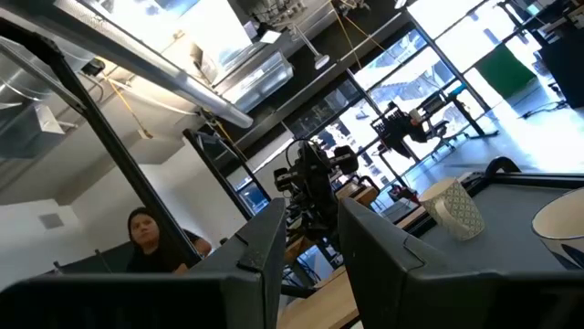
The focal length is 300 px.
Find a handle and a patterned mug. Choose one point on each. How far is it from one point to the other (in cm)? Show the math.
Handle: pixel (457, 228), depth ≈ 57.6 cm
Patterned mug: pixel (447, 201), depth ≈ 57.5 cm
Gap in the image plane ≈ 5.6 cm
Depth gap = 57.6 - 57.5 = 0.1 cm
Straight-line distance = sqrt(gap in the image plane^2 + depth gap^2) = sqrt(5.6^2 + 0.1^2) = 5.6 cm
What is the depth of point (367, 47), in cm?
426.4
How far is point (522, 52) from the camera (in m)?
3.621
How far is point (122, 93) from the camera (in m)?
2.821
